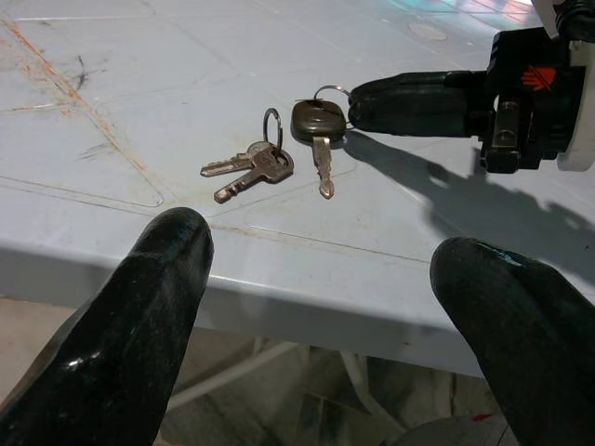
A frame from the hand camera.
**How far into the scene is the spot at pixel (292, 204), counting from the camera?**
18.6 centimeters

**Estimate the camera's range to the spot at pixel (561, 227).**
21.8 centimeters

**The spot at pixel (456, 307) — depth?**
9.2 centimeters

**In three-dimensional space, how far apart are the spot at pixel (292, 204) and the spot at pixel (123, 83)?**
13.6 centimeters

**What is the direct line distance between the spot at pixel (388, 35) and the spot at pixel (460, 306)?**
36.3 centimeters

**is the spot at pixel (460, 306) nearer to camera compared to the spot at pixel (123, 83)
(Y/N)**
Y

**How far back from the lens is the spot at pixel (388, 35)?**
38.2 centimeters

